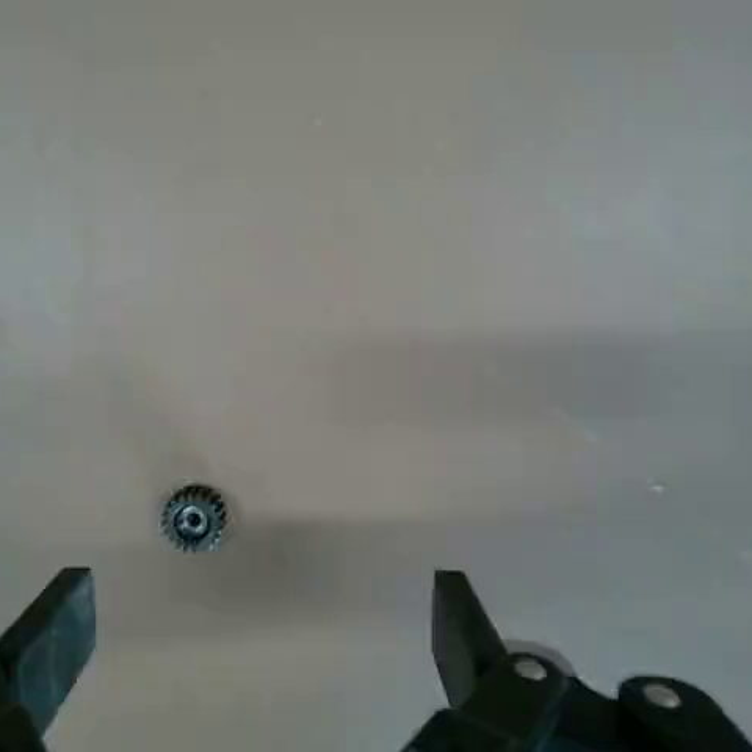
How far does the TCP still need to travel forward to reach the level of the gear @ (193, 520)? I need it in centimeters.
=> The gear @ (193, 520) is 5 cm ahead.
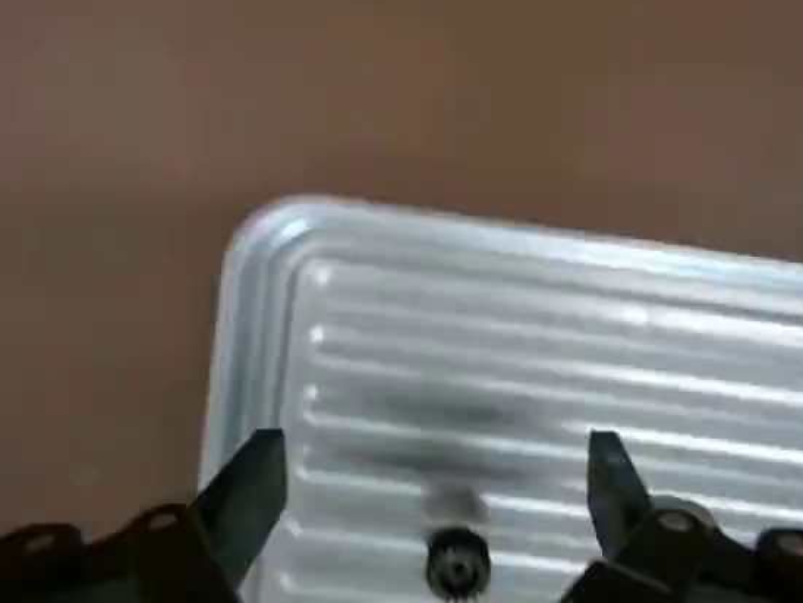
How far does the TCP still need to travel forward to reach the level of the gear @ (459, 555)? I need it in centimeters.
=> The gear @ (459, 555) is 2 cm ahead.
